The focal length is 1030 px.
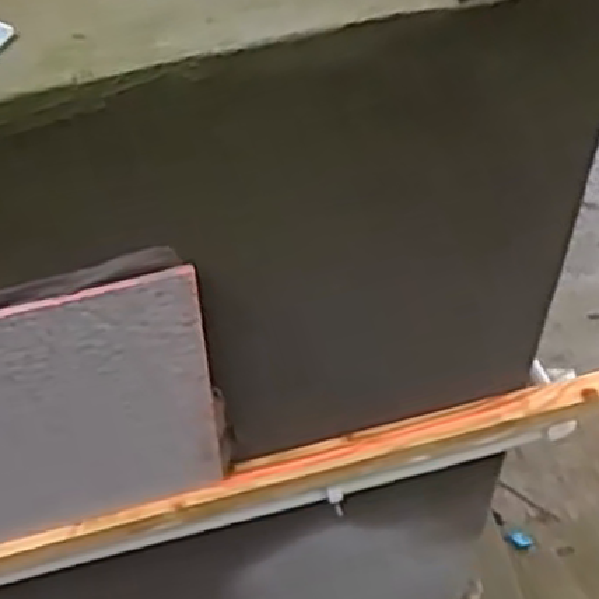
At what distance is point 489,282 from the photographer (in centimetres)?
86.0

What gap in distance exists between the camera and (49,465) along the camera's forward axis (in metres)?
0.851

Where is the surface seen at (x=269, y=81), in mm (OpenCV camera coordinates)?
(-19, -136, 646)

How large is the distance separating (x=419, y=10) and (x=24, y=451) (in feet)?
1.518

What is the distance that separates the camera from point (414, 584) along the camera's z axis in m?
1.320

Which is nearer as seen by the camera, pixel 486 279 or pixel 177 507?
pixel 486 279

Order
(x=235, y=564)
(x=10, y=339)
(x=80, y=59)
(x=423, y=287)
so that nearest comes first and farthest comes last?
(x=80, y=59) < (x=10, y=339) < (x=423, y=287) < (x=235, y=564)

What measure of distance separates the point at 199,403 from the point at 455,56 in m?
0.353

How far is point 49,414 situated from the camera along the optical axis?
80.6 cm

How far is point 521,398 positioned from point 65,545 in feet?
1.495

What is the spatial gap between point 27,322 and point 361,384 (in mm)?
329

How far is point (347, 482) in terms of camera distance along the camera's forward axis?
100.3cm

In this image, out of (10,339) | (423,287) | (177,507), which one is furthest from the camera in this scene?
(177,507)

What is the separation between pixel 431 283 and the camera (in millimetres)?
850

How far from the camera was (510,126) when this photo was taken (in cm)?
73.2

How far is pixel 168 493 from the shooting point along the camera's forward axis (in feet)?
3.051

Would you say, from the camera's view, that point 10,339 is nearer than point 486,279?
Yes

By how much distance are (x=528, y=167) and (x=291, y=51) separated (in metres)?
0.229

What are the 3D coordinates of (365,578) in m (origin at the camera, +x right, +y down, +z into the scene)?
(0.082, 0.347, 1.278)

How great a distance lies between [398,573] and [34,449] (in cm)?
61.0

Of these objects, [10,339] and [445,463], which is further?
[445,463]

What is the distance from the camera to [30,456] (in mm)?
835

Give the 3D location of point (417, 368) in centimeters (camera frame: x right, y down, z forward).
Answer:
(10.5, 6.2, 92.4)
